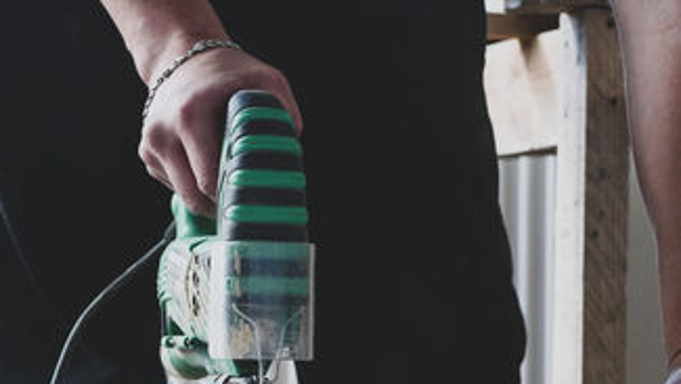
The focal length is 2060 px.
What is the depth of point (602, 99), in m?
1.880
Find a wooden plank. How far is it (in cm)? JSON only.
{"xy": [589, 217], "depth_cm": 187.8}
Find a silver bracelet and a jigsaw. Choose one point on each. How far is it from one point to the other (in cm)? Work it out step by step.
Silver bracelet: pixel (183, 59), depth: about 128.5 cm
Jigsaw: pixel (242, 269), depth: about 123.2 cm
Difference in the image plane: about 13.7 cm
Depth difference = 128.5 - 123.2 = 5.3 cm
Straight-line distance = sqrt(difference in the image plane^2 + depth difference^2) = sqrt(13.7^2 + 5.3^2) = 14.7 cm
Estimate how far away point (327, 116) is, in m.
1.615
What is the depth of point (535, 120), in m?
2.113
